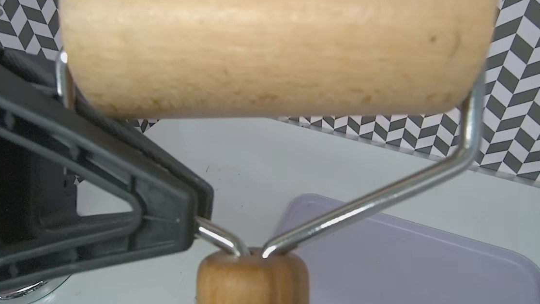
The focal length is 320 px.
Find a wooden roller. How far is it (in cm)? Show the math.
Position in the image: (350, 22)
Endpoints: (65, 49), (494, 14)
Size in the image = sqrt((494 - 65)^2 + (49 - 14)^2) = 430 px
True size: about 8.8 cm
Distance from the camera = focal length * true size / size in the image = 320 * 8.8 / 430 = 6.5 cm
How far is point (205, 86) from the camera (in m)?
0.073
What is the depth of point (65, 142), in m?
0.080
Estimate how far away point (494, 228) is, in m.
0.445
